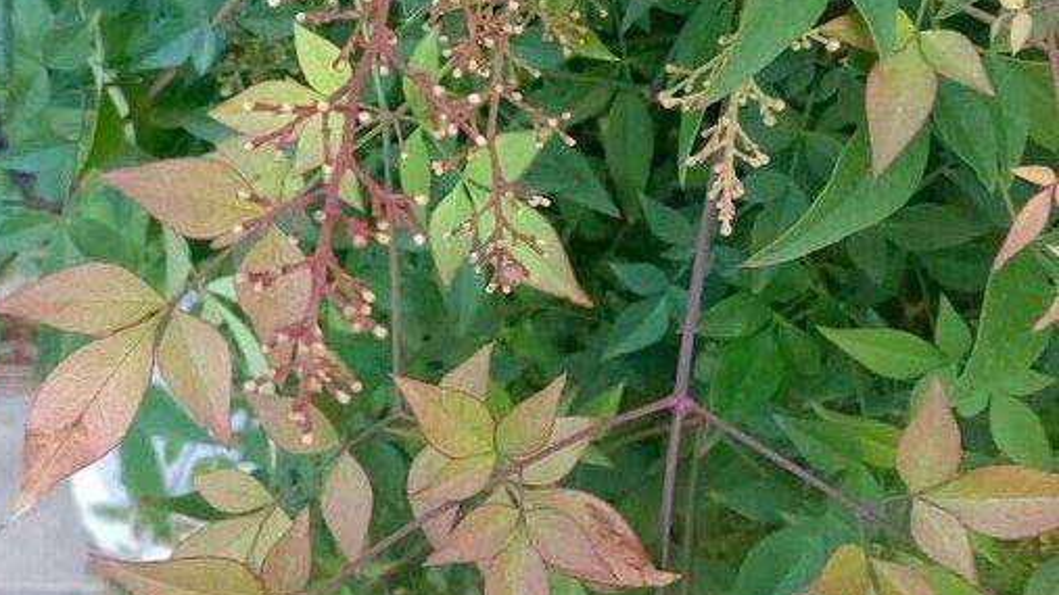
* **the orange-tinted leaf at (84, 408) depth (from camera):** 0.57 m
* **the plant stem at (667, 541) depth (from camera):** 0.66 m
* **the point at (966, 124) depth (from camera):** 0.62 m
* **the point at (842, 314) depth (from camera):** 0.82 m
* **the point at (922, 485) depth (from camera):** 0.60 m
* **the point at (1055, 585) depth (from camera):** 0.65 m
